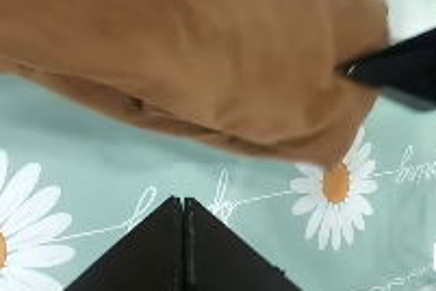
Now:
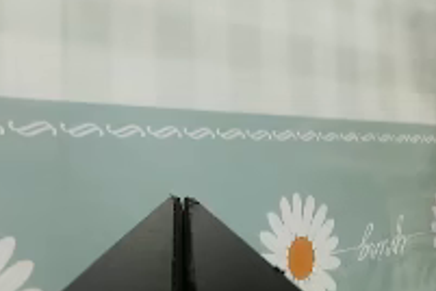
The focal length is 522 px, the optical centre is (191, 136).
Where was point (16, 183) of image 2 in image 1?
[40, 107]
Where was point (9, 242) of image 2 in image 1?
[37, 167]
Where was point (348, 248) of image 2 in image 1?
[385, 172]
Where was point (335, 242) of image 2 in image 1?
[371, 165]
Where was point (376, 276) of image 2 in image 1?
[413, 200]
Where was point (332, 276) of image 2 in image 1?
[368, 200]
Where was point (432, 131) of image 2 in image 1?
out of view
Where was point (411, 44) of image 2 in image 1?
out of view
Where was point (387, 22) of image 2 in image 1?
out of view
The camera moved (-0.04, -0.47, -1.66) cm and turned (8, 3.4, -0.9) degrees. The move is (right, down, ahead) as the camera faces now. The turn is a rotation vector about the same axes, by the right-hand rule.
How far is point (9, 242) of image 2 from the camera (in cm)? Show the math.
Match in image 1: (37, 167)
Lens distortion: small
Without the rotation = (37, 167) rotated by (-8, -3.4, 0.9) degrees = (-2, 240)
Parallax in x = -2 - 9 = -11 px
Pixels from centre = -2 - 191 = -193 px
Depth = (focal length * move right - pixels from centre * move ahead) / parallax = (522 * (-0.04) - (-193) * (-1.66)) / (-11) = (-20.88 - 320.38) / (-11) = -341.26 / (-11) = 31.0 cm
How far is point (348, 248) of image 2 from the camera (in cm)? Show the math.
Match in image 1: (385, 172)
Lens distortion: small
Without the rotation = (385, 172) rotated by (-8, -3.4, 0.9) degrees = (353, 248)
Parallax in x = 353 - 348 = 5 px, too small to triangulate
Depth ≈ 52.5 cm
